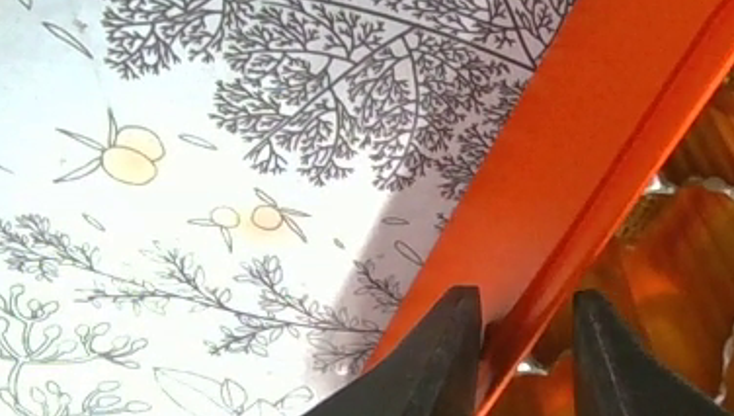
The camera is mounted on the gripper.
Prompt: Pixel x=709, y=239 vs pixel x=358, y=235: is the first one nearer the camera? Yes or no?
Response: yes

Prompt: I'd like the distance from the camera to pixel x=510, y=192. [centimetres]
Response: roughly 15.7 centimetres

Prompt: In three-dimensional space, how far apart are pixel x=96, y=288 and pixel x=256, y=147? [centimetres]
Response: roughly 5.5 centimetres

